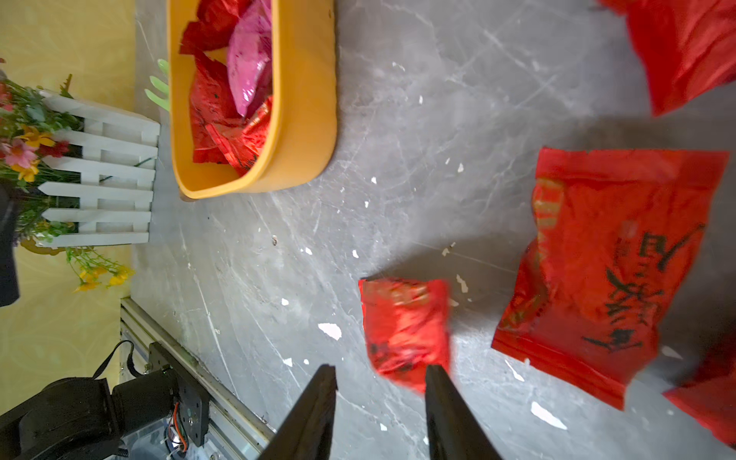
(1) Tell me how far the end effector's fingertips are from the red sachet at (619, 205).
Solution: It's 4.4 inches.
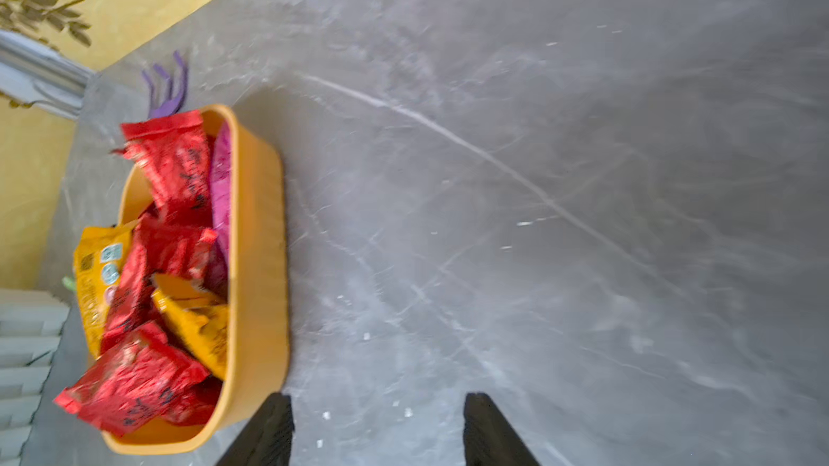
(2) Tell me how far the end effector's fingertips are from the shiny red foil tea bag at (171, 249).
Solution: It's 8.8 inches.
